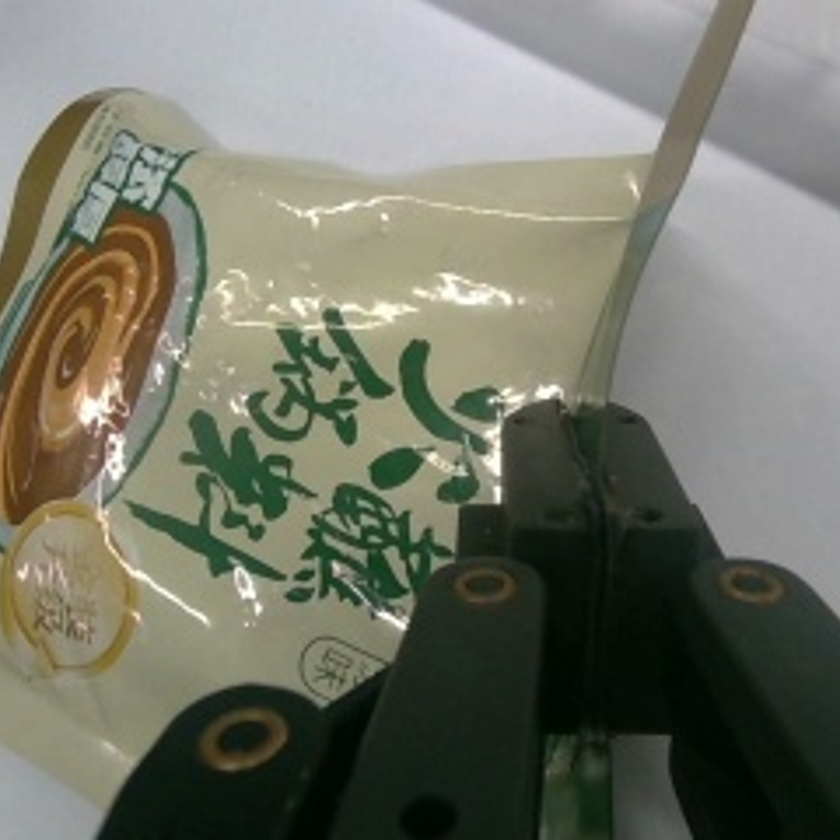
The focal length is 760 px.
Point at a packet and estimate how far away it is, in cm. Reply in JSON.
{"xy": [145, 523], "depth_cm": 12.3}
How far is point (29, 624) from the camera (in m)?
0.126
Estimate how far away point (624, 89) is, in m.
0.147
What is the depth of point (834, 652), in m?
0.061
